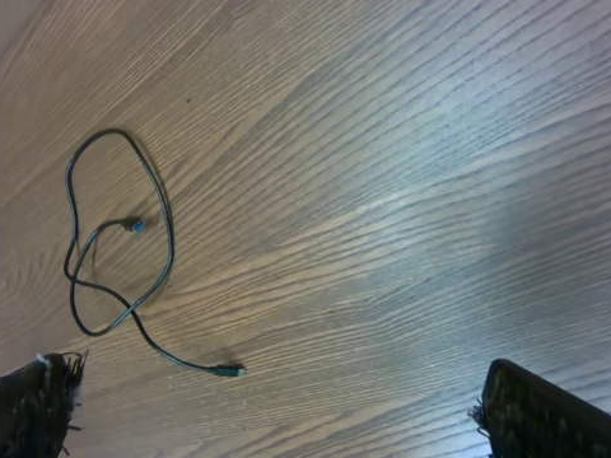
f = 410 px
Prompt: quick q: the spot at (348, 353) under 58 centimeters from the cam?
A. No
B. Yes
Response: B

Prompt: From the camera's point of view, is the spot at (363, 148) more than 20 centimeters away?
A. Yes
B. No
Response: A

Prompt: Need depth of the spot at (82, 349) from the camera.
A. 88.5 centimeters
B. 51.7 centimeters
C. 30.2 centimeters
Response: B

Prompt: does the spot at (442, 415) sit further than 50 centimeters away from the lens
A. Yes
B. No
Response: B

